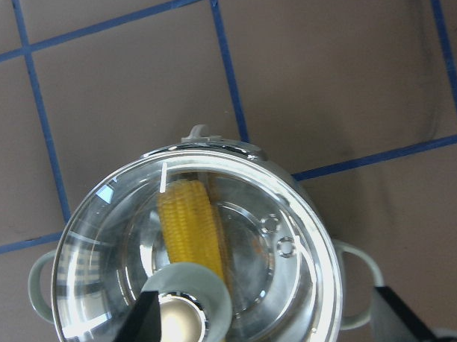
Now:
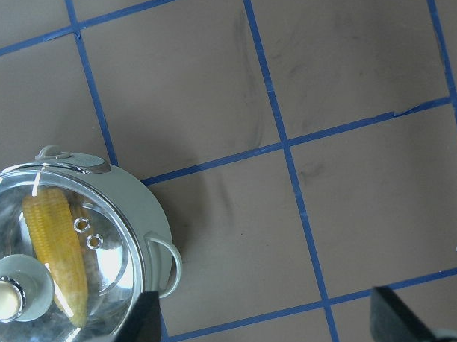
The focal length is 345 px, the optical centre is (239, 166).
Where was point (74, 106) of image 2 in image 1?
[204, 85]
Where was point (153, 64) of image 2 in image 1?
[304, 36]
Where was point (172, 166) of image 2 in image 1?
[321, 160]
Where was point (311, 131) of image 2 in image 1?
out of view
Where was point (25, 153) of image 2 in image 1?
[143, 142]
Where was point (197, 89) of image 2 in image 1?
[358, 66]
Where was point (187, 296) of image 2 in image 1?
hidden
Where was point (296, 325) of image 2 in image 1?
out of view
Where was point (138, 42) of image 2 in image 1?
[287, 10]
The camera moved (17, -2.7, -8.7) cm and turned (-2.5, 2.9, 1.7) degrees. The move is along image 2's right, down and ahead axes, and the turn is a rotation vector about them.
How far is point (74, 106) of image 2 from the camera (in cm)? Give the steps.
Match in image 1: (204, 85)
Lens distortion: small
With the camera's turn undone = (204, 85) rotated by (2.5, -2.9, -1.7) degrees = (183, 70)
Parallax in x = 183 - 74 = 109 px
Pixels from centre = 183 - 239 = -56 px
Depth = (focal length * move right - pixels from centre * move ahead) / parallax = (345 * 17 - (-56) * (-8.7)) / 109 = (5865 - 487.2) / 109 = 5377.8 / 109 = 49.3 cm
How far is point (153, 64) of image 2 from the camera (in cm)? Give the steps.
Match in image 1: (304, 36)
Lens distortion: small
With the camera's turn undone = (304, 36) rotated by (2.5, -2.9, -1.7) degrees = (283, 18)
Parallax in x = 283 - 153 = 130 px
Pixels from centre = 283 - 239 = 44 px
Depth = (focal length * move right - pixels from centre * move ahead) / parallax = (345 * 17 - 44 * (-8.7)) / 130 = (5865 - (-382.8)) / 130 = 6247.8 / 130 = 48.1 cm
